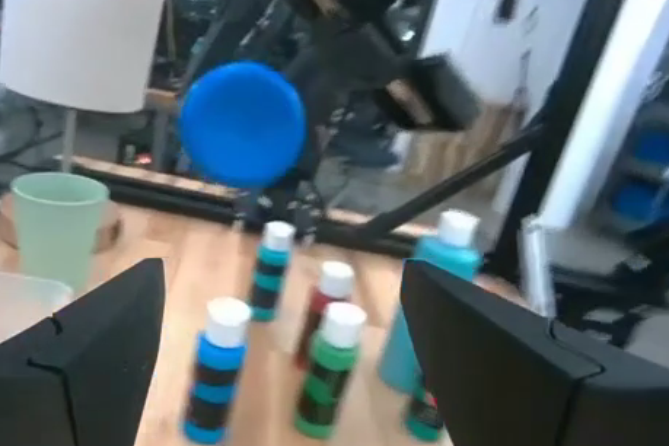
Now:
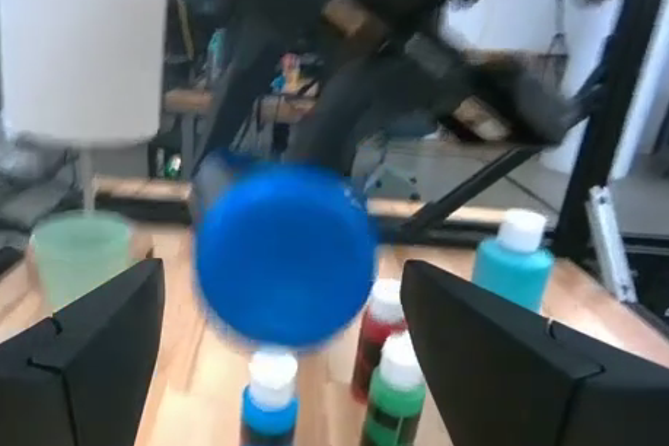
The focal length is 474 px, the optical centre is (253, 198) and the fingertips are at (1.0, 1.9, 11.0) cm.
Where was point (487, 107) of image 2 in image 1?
[417, 94]
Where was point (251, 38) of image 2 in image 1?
out of view
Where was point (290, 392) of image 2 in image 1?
[240, 335]
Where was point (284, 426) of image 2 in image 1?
[232, 364]
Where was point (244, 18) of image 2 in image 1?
out of view
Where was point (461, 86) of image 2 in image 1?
[399, 72]
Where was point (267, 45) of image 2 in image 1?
[254, 5]
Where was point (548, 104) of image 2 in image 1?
[461, 95]
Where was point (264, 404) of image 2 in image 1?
[216, 339]
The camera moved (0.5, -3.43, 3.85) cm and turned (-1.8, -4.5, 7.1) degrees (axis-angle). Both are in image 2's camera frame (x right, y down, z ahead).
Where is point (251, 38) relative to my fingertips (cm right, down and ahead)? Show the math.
Match in image 1: out of view, so can't triangulate
Depth ~ 15.2 cm
Right of the camera = (x - centre x) * depth / focal length = (251 - 253) * 15.2 / 474 = -0.1 cm
Down from the camera = (y - centre y) * depth / focal length = (38 - 198) * 15.2 / 474 = -5.1 cm
From the fingertips = (right, down, depth) - fingertips = (-0.1, -5.1, 15.2) - (1.0, 1.9, 11.0) = (-1.1, -7.0, 4.2) cm
Between the fingers? no
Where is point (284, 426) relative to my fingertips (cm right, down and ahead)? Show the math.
Match in image 1: (232, 364)
Lens distortion: small
Without the rotation = (232, 364) rotated by (1.8, 4.5, -7.1) degrees = (289, 347)
Shift in y = 347 - 426 = -79 px
Pixels from centre = 347 - 198 = 149 px
Depth = (focal length * move down - pixels from centre * move ahead) / shift = (474 * (-3.43) - 149 * 3.85) / (-79) = (-1625.82 - 573.65) / (-79) = -2199.47 / (-79) = 27.8 cm
Right of the camera = (x - centre x) * depth / focal length = (284 - 253) * 27.8 / 474 = 1.8 cm
Down from the camera = (y - centre y) * depth / focal length = (426 - 198) * 27.8 / 474 = 13.4 cm
From the fingertips = (right, down, depth) - fingertips = (1.8, 13.4, 27.8) - (1.0, 1.9, 11.0) = (0.8, 11.5, 16.8) cm
Between the fingers? no
